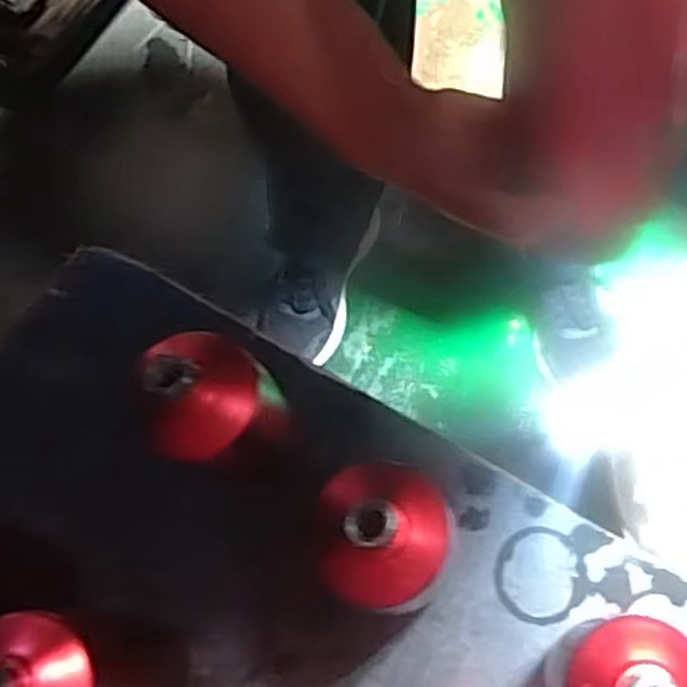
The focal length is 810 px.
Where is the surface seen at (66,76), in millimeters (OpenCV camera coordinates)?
(-373, -369, 1185)

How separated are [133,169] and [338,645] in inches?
32.85

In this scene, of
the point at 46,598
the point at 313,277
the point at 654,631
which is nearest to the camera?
the point at 654,631

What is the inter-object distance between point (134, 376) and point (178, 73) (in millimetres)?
668

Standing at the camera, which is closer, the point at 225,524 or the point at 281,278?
the point at 225,524

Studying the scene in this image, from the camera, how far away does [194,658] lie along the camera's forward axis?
62.0cm

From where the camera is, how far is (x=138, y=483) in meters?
0.702

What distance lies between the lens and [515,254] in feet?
3.176

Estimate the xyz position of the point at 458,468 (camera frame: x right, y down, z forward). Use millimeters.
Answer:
(91, 97, 626)

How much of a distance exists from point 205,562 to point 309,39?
0.426 metres

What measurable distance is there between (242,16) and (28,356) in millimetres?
444

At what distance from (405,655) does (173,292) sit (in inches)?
14.16

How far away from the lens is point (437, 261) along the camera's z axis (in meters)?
1.017

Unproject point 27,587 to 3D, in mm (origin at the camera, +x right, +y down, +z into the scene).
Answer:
(-230, 181, 658)

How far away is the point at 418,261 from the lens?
1.028m

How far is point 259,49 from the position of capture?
385 millimetres

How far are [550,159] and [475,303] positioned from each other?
24.35 inches

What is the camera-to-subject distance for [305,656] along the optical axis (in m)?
0.602

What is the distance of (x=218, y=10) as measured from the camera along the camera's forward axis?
0.373 m

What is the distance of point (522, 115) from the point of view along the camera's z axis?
0.382 meters

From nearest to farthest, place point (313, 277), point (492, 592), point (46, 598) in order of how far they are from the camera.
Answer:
point (492, 592) < point (46, 598) < point (313, 277)

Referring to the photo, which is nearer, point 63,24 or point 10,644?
point 10,644

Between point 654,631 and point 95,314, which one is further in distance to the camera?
point 95,314
